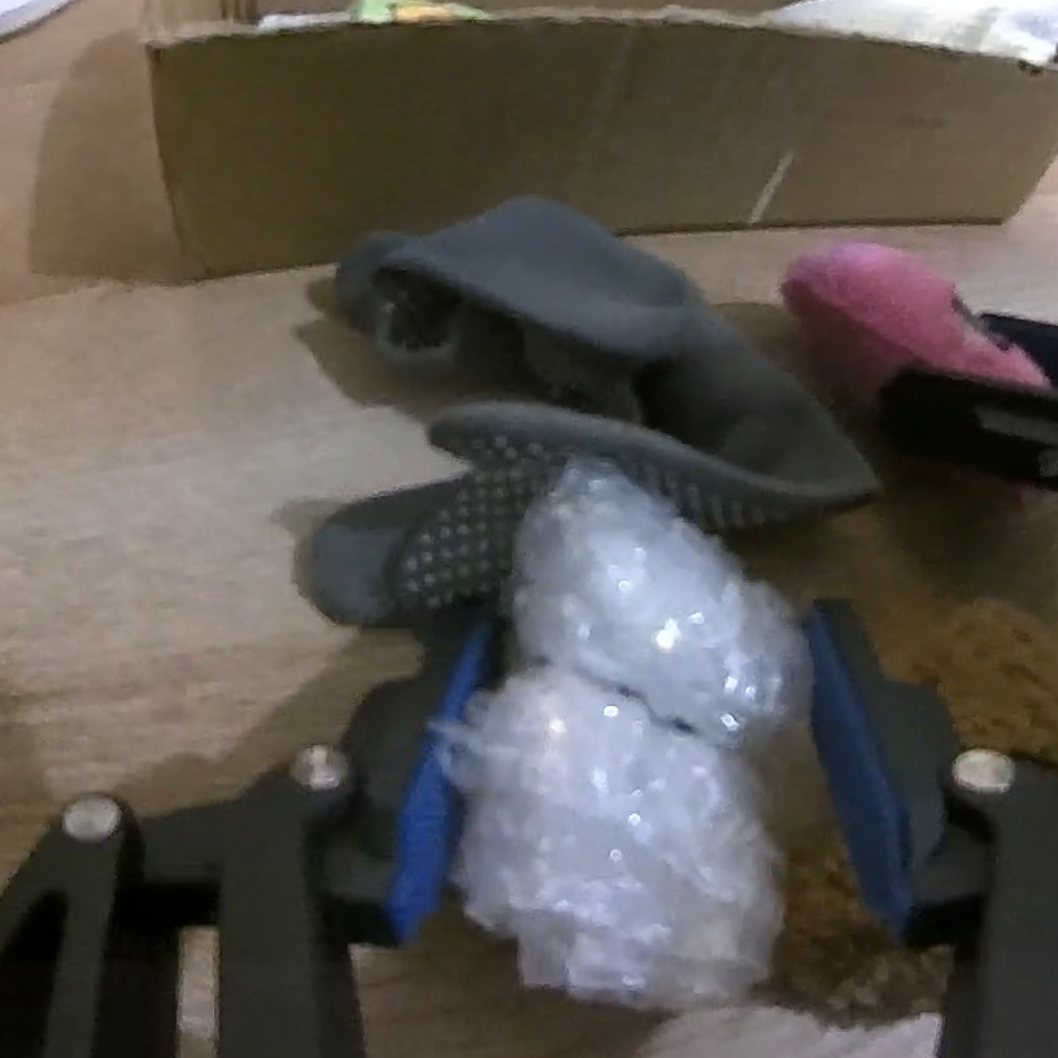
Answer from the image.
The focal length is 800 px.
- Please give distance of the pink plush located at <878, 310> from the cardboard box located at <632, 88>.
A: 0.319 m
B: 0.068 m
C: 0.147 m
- B
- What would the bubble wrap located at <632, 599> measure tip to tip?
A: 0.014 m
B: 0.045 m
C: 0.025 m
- B
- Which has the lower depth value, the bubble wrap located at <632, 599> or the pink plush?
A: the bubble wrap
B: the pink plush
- A
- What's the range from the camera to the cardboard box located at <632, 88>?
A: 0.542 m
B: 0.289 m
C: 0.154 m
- C
